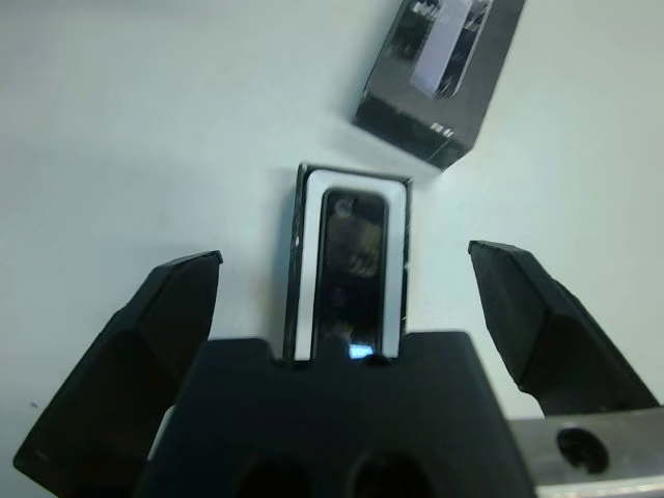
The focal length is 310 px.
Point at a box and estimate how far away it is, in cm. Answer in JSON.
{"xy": [432, 82], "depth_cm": 14.0}
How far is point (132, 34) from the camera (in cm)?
13.8
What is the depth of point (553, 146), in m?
0.176
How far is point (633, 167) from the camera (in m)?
0.186
